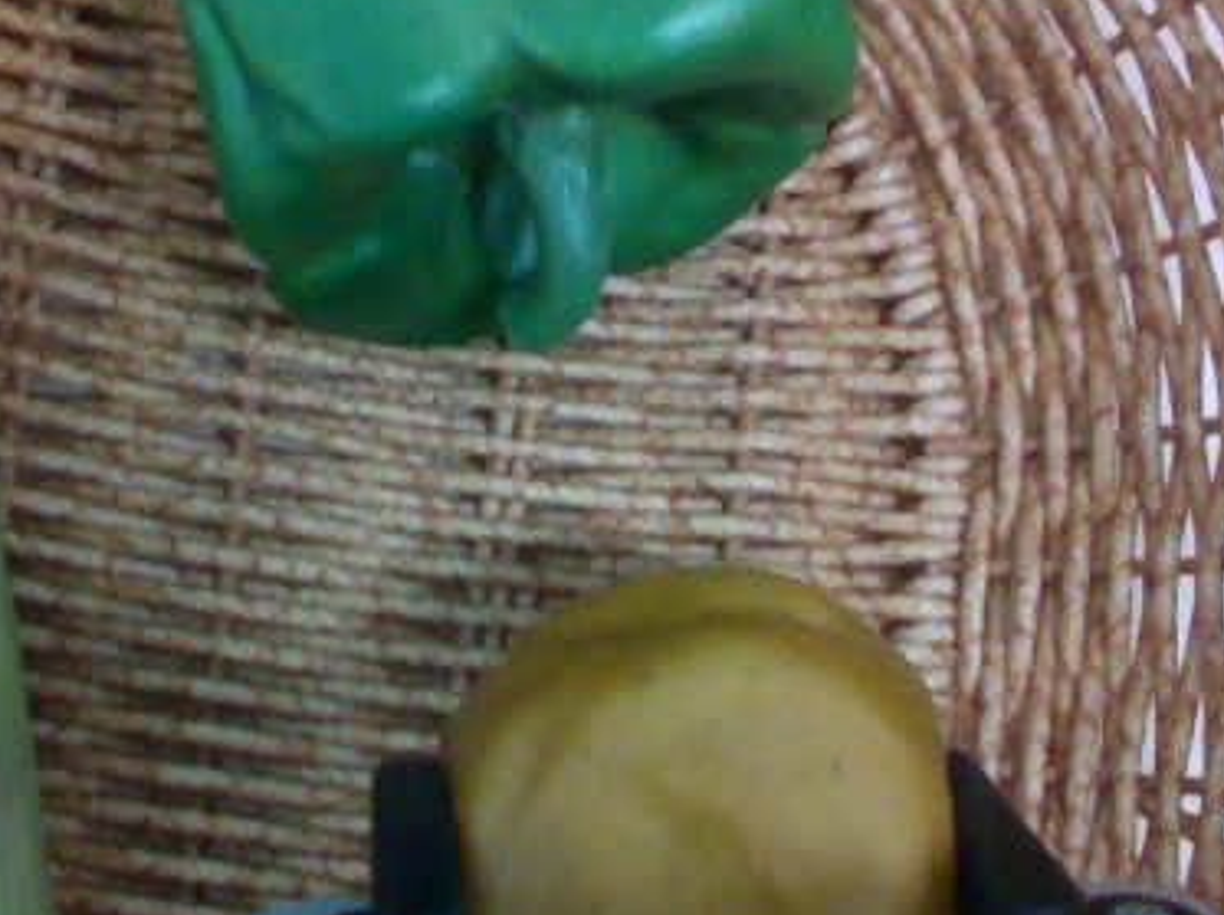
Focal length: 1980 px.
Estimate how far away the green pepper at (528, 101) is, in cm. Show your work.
Real size ≈ 6.1 cm
Edges: (205, 101), (844, 101)
Size in pixels = 844 - 205 = 639 px
Distance from the camera = focal length × real size / size in pixels = 1980 × 6.1 / 639 = 18.9 cm
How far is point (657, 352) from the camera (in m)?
0.232
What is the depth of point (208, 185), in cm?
23.6
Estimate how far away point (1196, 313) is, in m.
0.214
